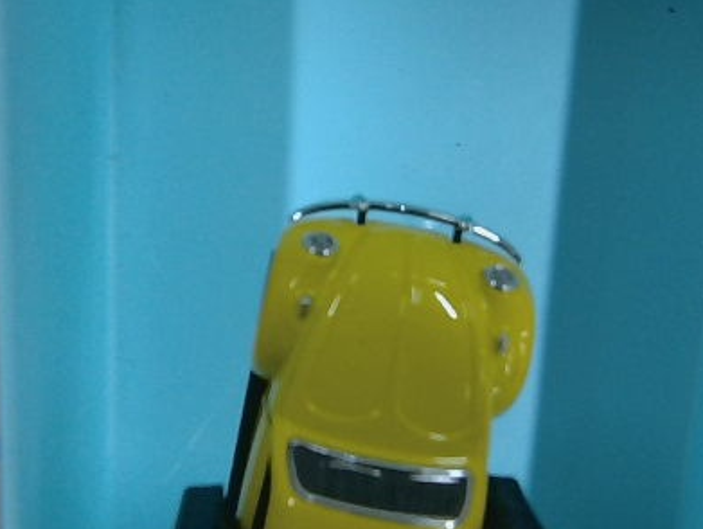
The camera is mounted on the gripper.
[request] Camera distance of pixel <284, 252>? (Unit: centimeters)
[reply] It's roughly 14.2 cm from the lens.
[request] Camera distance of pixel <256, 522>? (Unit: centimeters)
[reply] It's roughly 13.9 cm from the lens.
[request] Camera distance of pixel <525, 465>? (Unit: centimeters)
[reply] It's roughly 30.1 cm from the lens.
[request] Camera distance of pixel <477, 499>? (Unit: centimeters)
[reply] It's roughly 13.2 cm from the lens.
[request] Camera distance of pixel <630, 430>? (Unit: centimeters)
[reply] It's roughly 30.2 cm from the lens.
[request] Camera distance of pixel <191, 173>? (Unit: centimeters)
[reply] It's roughly 27.0 cm from the lens.
